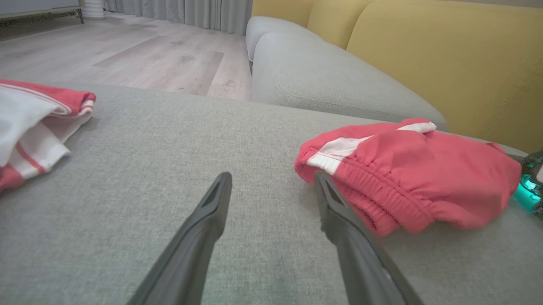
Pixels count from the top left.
Estimate how far the garment at x=407, y=178 lies from the spot at x=230, y=27 in the physical scene. Not visible? Then just say 'not visible'. Answer: 362.9 cm.
Which one is closer up, the wooden floor at x=127, y=51 or the spot at x=160, y=140? Not visible? Then just say 'not visible'. Answer: The spot at x=160, y=140.
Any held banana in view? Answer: No.
